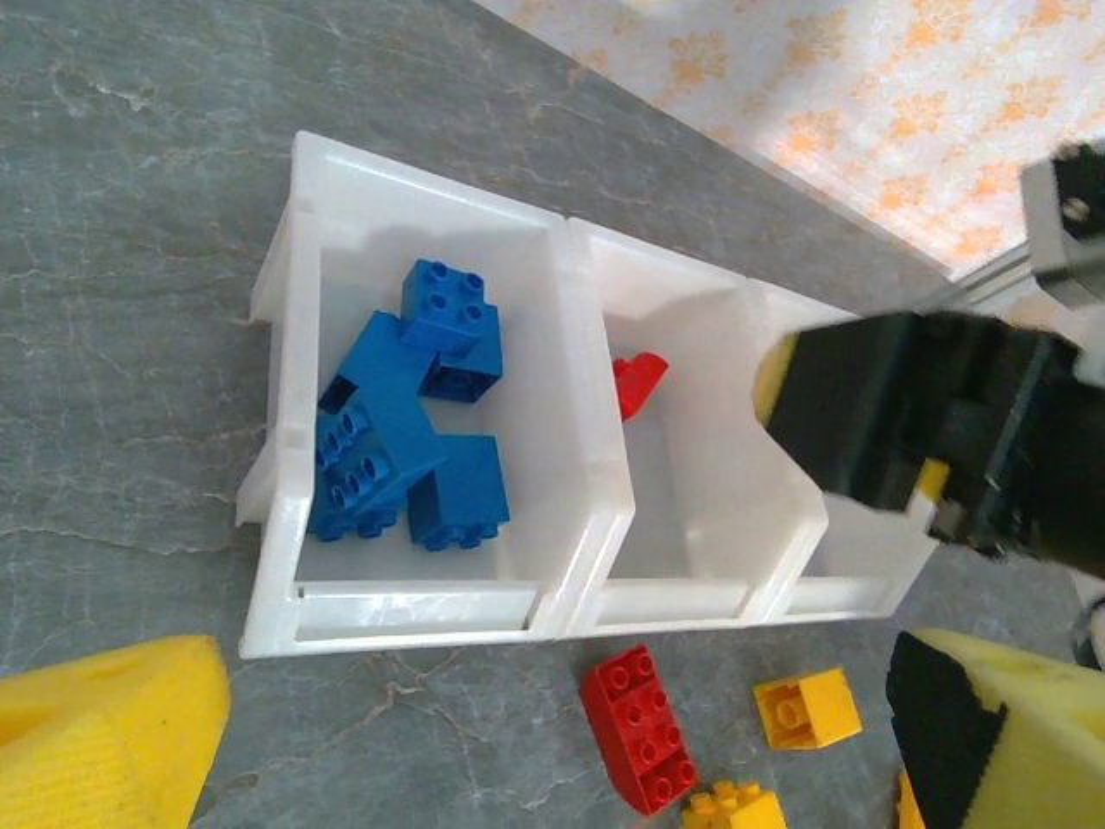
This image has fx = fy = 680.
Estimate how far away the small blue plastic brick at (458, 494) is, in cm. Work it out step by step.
Real size: about 4.4 cm
Opposite edges: (458, 436), (458, 543)
Apparent size = 543 - 436 = 107 px
Distance from the camera = focal length * real size / apparent size = 680 * 4.4 / 107 = 28.0 cm
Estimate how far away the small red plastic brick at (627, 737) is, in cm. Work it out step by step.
Real size: about 3.6 cm
Opposite edges: (600, 748), (674, 719)
Apparent size = sqrt((674 - 600)^2 + (748 - 719)^2) = 79 px
Distance from the camera = focal length * real size / apparent size = 680 * 3.6 / 79 = 31.0 cm
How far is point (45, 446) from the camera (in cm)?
23.4
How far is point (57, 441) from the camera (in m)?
0.237
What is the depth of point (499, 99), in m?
0.453
